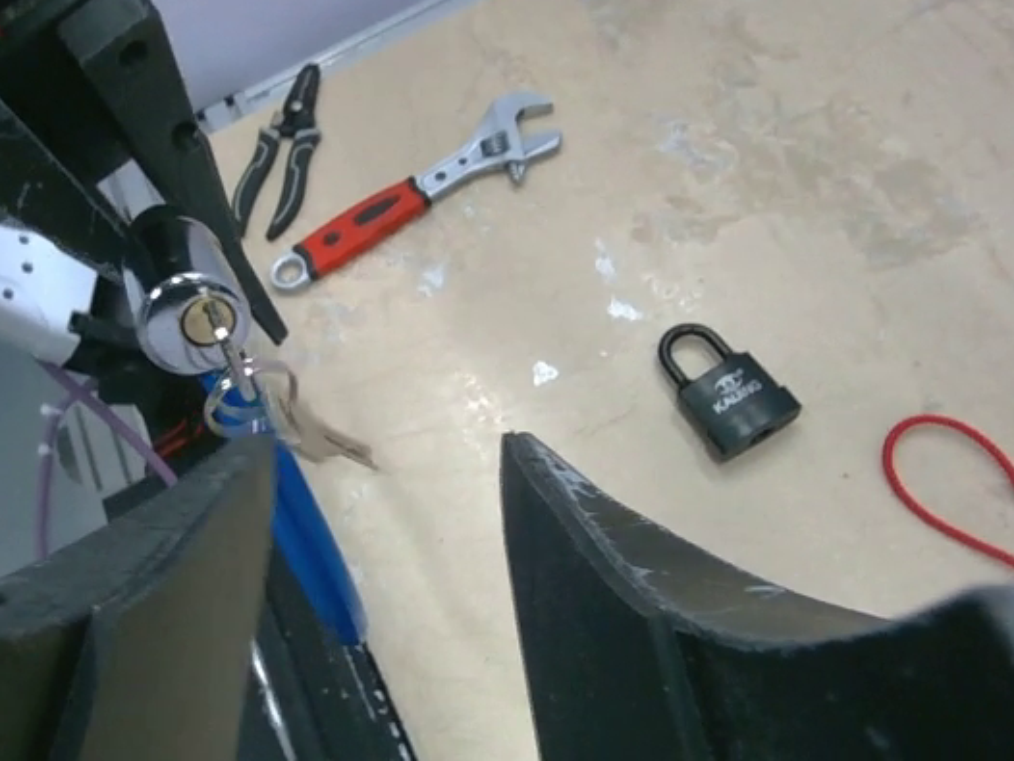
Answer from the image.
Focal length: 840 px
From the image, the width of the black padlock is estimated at 54 mm.
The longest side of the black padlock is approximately 91 mm.
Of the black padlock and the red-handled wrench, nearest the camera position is the black padlock.
